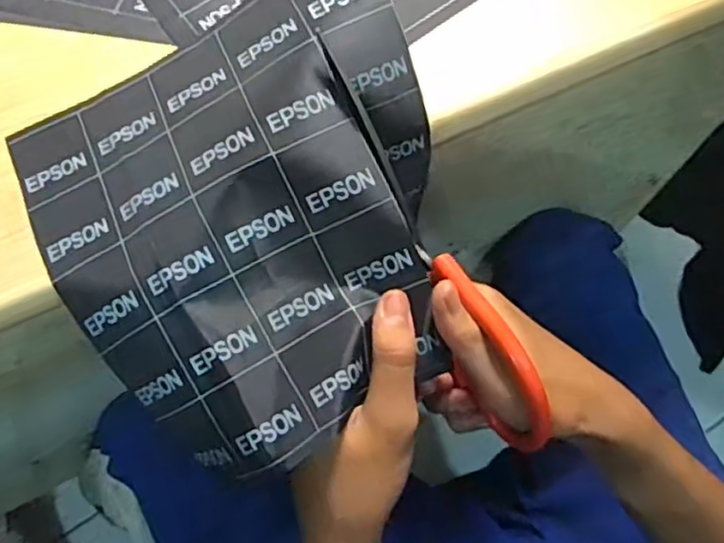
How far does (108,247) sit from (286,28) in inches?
5.09

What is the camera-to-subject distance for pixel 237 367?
29.3cm

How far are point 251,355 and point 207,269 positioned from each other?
0.04 m

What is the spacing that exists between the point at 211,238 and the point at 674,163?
52.8 centimetres

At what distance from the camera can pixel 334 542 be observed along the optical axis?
30.1 centimetres

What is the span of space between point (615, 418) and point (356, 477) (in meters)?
0.13

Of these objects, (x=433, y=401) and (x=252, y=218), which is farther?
(x=433, y=401)

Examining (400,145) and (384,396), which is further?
(400,145)

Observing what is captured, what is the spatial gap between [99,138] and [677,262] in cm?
95.6

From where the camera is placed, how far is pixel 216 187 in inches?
11.69

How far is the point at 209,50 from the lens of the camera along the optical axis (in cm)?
32.6

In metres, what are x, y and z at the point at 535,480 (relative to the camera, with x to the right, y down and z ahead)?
(0.132, 0.160, 0.530)

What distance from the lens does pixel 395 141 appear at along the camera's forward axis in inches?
13.16

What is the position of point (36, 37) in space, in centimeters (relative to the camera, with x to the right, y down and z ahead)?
(-17.2, -12.4, 34.9)

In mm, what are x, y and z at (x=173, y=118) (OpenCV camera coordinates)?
(-89, -72, 316)

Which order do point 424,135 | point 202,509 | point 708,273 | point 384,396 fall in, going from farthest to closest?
point 708,273 > point 202,509 > point 424,135 > point 384,396

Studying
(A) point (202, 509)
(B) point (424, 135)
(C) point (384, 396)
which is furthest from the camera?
(A) point (202, 509)

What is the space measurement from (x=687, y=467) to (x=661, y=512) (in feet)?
0.10

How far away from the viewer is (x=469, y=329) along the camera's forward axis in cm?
30.0

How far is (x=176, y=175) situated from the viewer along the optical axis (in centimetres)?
30.5

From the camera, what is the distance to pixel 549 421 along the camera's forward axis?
12.07 inches

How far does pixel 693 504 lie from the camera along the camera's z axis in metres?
0.35

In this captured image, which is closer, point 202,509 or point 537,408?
point 537,408
